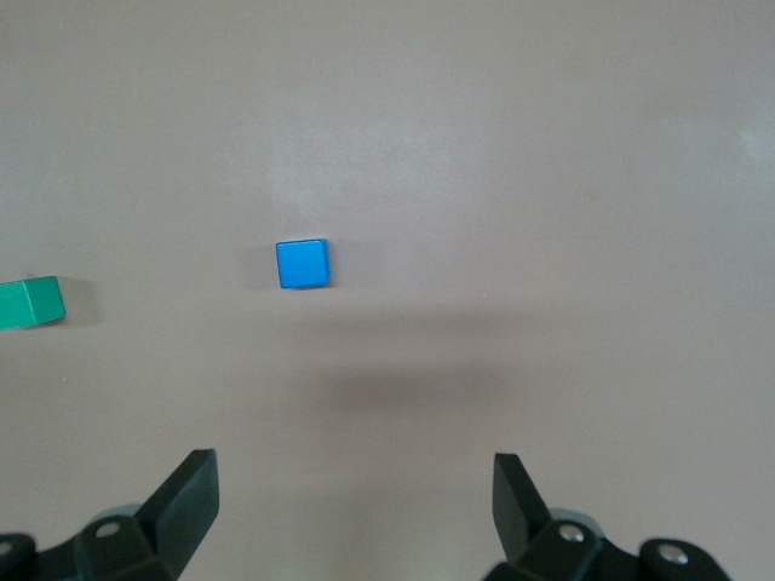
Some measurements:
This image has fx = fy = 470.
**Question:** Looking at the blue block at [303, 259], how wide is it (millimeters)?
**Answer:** 55 mm.

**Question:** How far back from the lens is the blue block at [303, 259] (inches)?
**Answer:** 20.0 in.

